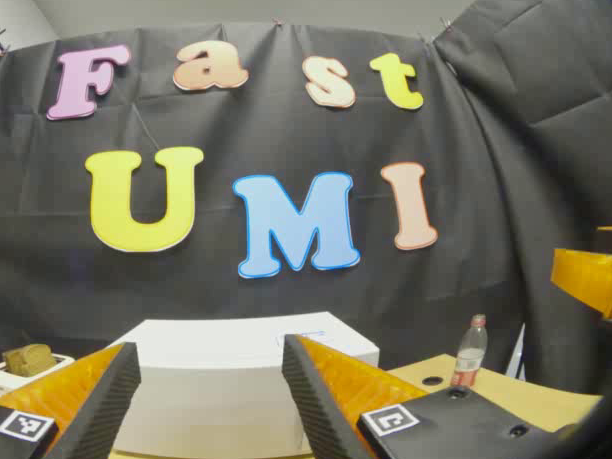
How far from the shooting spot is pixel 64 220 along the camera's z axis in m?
0.718

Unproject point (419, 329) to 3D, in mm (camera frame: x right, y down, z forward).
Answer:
(400, 373, 981)

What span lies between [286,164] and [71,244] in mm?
711

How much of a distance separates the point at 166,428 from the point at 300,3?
280.1 cm

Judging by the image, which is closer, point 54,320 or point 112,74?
point 54,320

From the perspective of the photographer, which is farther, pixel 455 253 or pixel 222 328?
pixel 455 253

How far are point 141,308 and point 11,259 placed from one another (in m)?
0.432

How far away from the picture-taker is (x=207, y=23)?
3.388 ft

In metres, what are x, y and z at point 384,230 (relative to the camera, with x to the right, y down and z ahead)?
(0.265, 0.008, 1.047)

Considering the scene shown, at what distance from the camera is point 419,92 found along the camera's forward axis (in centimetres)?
123.9

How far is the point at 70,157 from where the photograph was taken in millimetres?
752

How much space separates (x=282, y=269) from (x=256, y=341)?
1.348 feet

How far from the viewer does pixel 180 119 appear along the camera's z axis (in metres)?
0.904

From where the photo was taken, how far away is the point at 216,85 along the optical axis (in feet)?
3.134

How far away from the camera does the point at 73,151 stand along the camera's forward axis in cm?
75.8

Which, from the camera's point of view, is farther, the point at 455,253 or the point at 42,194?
the point at 455,253

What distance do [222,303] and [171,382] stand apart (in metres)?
0.481

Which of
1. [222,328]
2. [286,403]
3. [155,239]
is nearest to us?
[286,403]

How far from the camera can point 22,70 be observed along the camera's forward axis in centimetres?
70.5

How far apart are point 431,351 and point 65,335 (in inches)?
44.87

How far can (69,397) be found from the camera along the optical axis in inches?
2.91

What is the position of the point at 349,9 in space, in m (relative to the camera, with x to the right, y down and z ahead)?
(0.509, -1.883, 1.946)

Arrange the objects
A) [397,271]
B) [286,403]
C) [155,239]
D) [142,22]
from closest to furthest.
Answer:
1. [286,403]
2. [155,239]
3. [397,271]
4. [142,22]
